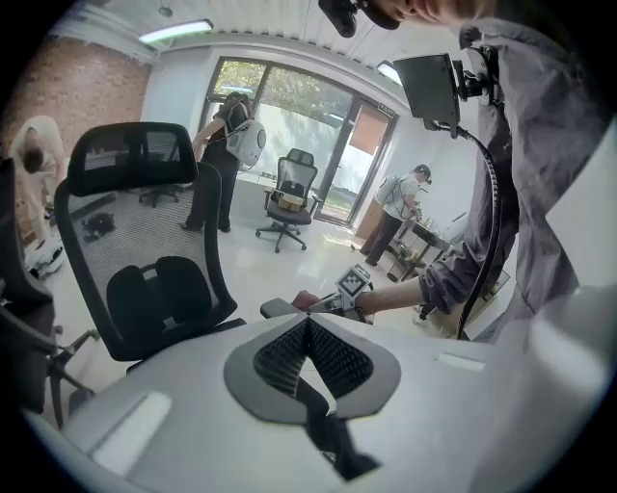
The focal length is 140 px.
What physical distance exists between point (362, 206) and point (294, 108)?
232.6 centimetres

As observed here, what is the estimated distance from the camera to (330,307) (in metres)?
0.373

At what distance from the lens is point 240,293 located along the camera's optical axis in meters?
1.051

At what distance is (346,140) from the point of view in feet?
7.667

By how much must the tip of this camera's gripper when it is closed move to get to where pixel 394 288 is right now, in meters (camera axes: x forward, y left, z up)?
(0.217, -0.211, -0.061)

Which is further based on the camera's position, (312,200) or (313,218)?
(313,218)

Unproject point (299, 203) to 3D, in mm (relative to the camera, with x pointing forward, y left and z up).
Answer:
(1685, 102, 473)

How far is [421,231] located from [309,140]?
244.3 cm

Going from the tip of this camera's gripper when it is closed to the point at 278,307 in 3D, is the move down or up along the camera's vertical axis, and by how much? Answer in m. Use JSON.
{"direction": "down", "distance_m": 0.127}

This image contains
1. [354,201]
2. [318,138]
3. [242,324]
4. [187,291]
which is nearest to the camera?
[187,291]

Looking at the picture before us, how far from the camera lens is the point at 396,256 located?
2.576m

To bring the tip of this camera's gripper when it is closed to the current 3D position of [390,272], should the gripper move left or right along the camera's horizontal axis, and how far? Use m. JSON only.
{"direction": "right", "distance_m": 1.311}

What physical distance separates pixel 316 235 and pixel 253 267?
1328mm

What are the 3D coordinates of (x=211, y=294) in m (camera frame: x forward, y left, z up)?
(0.424, 0.325, -0.172)

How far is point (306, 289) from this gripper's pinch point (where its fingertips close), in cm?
127.4

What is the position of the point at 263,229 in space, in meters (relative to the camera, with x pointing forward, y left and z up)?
(1.794, 0.562, 0.175)

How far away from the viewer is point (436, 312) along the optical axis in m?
1.598

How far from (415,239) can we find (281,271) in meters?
2.302

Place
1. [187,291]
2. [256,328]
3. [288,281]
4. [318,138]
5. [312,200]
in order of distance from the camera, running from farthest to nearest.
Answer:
[318,138]
[312,200]
[288,281]
[187,291]
[256,328]

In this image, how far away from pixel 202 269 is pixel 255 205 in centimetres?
177.3

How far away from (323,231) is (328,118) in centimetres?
209.3

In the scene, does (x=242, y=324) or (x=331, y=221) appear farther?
(x=331, y=221)

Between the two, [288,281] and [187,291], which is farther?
[288,281]

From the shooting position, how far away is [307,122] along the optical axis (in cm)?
214.6

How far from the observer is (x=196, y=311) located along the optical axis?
1.275ft

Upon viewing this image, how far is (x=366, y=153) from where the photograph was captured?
2484 mm

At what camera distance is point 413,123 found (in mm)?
1882
